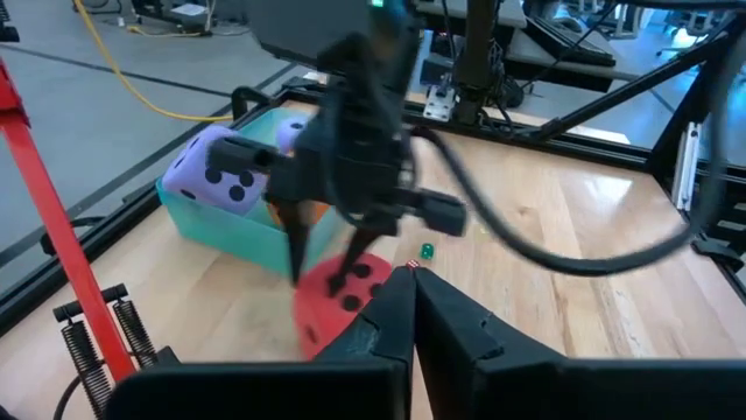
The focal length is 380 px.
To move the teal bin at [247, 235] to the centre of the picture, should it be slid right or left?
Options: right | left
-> right
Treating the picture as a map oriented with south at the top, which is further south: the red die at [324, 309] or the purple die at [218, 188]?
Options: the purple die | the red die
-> the purple die
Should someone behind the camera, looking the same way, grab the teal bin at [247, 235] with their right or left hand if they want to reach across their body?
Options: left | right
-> right
